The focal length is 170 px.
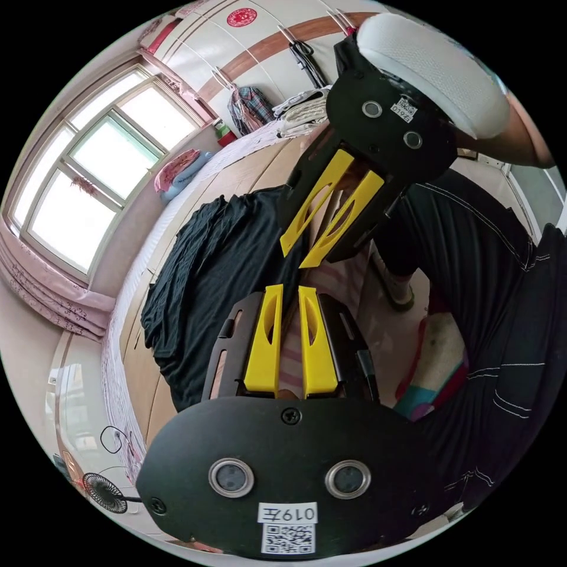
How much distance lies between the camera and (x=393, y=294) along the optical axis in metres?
0.886

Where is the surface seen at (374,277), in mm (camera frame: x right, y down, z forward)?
(621, -68, 1071)

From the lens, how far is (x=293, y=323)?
329 mm

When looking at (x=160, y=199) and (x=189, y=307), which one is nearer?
(x=189, y=307)

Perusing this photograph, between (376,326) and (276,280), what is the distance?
35.17 inches

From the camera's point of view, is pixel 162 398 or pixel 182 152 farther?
pixel 182 152

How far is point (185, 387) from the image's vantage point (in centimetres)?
33.9

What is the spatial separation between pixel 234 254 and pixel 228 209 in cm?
23.4

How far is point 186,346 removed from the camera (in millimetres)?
393

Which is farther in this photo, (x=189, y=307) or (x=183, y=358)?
(x=189, y=307)

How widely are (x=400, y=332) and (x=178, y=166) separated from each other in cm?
319.2

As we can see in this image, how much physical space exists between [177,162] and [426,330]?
10.391 feet

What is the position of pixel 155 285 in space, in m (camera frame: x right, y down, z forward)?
(-0.710, -0.011, 0.748)

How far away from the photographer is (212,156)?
6.561ft

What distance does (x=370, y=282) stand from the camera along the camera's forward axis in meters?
1.076

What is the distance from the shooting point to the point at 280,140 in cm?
83.6

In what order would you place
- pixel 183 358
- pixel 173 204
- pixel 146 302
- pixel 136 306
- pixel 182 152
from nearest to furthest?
pixel 183 358, pixel 146 302, pixel 136 306, pixel 173 204, pixel 182 152

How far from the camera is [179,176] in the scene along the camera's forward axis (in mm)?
1762

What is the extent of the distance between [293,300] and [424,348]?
1.569 ft

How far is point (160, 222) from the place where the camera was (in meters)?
1.742

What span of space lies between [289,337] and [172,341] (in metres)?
0.378

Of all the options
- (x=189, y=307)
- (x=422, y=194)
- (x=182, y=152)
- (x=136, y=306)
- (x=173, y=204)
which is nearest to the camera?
(x=422, y=194)

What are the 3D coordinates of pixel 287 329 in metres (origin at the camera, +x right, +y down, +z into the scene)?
(0.004, 0.080, 0.316)
